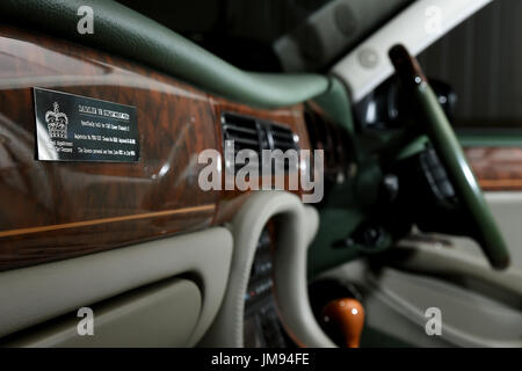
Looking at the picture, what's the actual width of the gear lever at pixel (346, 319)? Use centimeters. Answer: 4.7
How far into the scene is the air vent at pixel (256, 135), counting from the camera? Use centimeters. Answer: 101.5
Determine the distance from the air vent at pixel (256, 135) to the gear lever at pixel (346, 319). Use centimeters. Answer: 27.7
